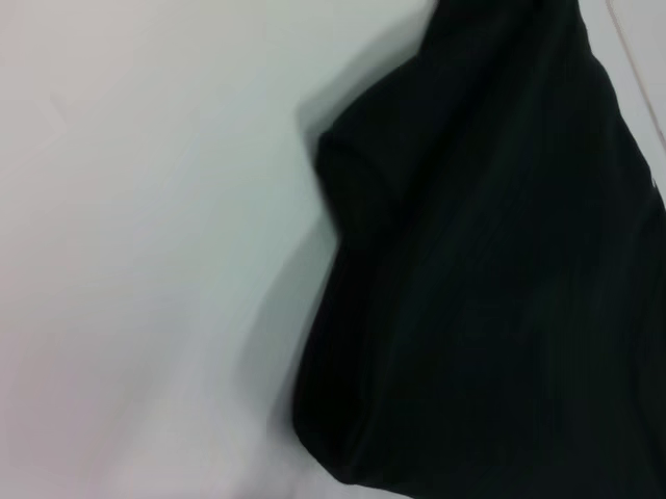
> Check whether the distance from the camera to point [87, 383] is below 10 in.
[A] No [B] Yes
B
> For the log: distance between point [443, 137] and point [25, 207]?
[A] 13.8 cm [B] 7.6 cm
A
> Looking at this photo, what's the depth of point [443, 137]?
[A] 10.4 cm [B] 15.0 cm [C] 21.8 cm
C
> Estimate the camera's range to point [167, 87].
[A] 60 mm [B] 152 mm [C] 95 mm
B
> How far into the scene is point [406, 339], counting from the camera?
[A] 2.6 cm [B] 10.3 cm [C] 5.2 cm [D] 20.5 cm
D
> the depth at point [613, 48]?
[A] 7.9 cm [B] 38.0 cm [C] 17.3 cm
B
